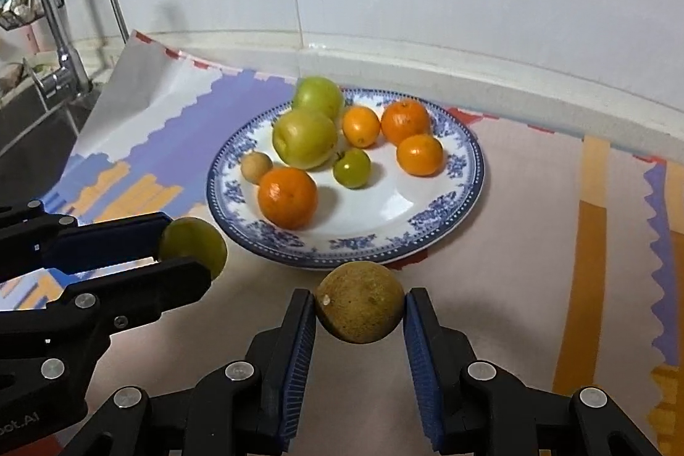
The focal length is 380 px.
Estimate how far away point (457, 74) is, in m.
0.333
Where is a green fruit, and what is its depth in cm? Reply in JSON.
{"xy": [304, 136], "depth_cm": 27.9}
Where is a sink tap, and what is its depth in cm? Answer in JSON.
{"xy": [70, 77], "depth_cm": 53.3}
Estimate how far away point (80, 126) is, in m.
0.596
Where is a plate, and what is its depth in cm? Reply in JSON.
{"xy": [400, 213], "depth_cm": 26.0}
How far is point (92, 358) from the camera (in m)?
0.078
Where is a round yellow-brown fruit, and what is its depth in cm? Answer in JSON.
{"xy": [358, 300], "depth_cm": 10.7}
